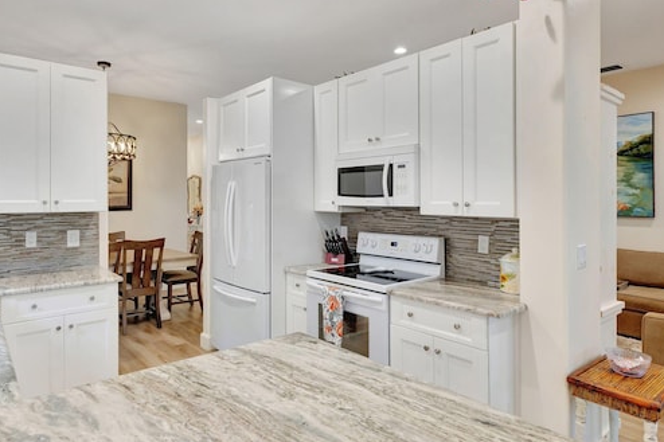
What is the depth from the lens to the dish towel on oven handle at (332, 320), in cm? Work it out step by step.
Opposite edges: (333, 287), (333, 345)
Actual size across the line of sight ~ 37.3 cm
Apparent size = 345 - 287 = 58 px
Focal length ~ 440 px
Distance = focal length * actual size / apparent size = 440 * 37.3 / 58 = 283.0 cm
